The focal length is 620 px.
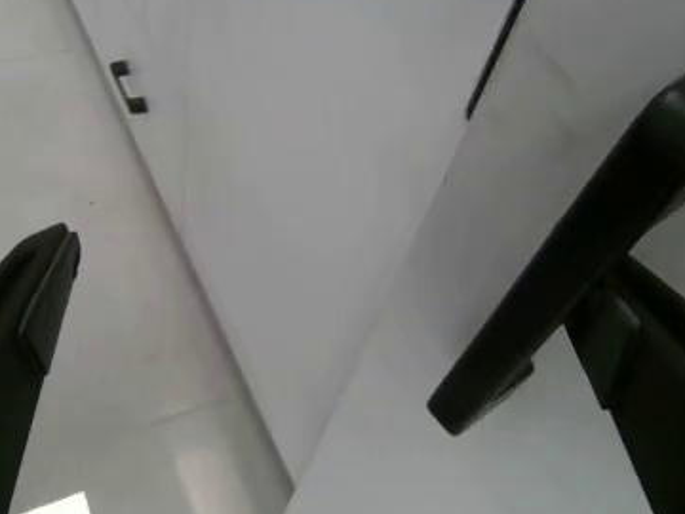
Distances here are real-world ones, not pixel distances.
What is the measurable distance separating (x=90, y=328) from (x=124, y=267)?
0.333ft

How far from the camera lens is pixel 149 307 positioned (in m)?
0.795

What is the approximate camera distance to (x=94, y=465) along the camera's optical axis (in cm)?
68.1

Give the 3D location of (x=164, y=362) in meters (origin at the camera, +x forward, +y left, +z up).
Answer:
(0.765, 0.228, -0.135)

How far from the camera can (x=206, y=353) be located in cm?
79.0

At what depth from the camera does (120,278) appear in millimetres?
795

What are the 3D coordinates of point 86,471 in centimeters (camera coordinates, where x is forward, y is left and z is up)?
(67.5, 29.4, -24.6)

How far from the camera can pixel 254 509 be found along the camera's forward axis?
2.258ft

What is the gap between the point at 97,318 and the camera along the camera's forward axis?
75.7 cm

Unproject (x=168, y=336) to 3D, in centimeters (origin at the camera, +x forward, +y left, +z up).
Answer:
(78.4, 22.9, -10.3)

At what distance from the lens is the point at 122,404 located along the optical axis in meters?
0.727

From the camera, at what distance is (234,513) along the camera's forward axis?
684mm

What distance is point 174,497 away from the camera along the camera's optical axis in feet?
2.245
